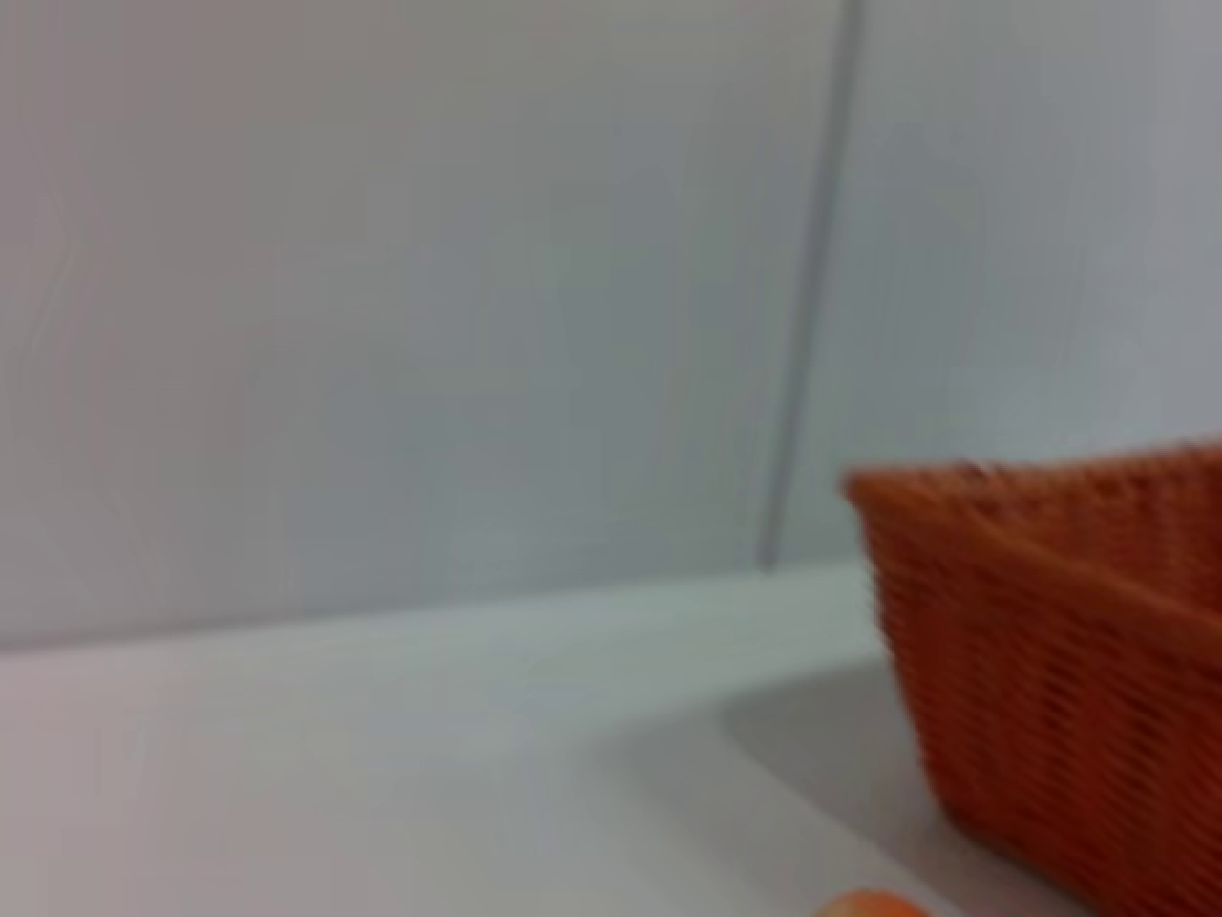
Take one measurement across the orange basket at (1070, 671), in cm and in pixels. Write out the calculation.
Real span: about 14.6 cm
Edge pixels: (1032, 467), (1032, 868)
Span in the image = 868 - 467 = 401 px
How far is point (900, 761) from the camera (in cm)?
46.0
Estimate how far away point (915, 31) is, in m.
0.55
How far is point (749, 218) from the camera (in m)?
0.55
